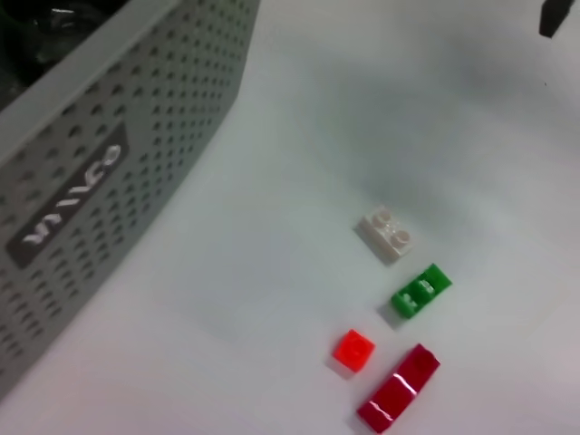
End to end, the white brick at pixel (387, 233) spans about 3.0 cm.
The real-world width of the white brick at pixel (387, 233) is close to 1.7 cm.
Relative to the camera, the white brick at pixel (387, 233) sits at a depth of 31.8 cm.
